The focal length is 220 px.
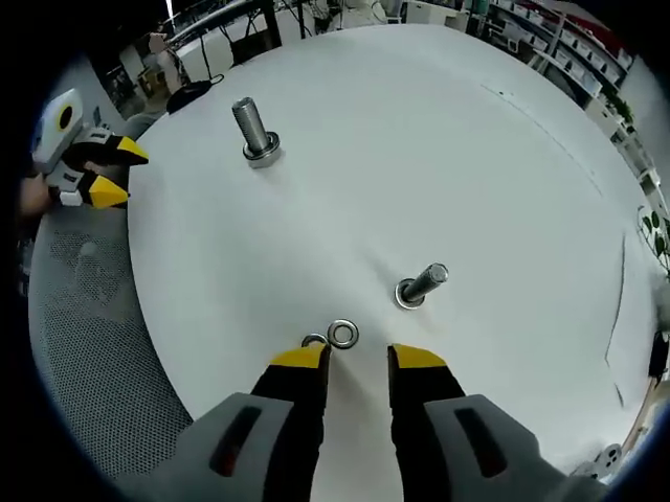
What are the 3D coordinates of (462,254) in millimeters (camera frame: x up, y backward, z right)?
(-4, -150, 85)

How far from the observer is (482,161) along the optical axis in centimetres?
18.3

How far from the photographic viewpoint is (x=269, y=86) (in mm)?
259

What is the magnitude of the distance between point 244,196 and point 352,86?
20.9cm

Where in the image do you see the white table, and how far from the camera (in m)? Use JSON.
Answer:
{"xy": [440, 158], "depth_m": 0.184}

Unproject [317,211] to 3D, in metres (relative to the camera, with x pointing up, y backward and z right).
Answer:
(0.029, -0.168, -0.023)

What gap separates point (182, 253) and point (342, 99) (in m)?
0.246

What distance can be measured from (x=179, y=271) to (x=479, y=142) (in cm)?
33.2

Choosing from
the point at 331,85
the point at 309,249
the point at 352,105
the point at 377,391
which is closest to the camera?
the point at 377,391

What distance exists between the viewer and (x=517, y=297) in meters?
0.135

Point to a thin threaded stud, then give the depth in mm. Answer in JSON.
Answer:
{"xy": [422, 284], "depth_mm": 100}

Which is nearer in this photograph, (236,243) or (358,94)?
(236,243)

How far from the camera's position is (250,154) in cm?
17.5

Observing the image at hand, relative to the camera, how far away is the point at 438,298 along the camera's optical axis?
0.460 ft

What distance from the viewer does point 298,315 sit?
0.140 metres

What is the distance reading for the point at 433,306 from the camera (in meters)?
0.138

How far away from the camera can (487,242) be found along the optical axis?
0.153 meters

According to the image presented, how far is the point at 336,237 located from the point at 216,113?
29.2 cm

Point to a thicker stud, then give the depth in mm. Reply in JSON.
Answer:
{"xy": [253, 131], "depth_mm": 154}

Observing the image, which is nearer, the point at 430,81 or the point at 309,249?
the point at 309,249
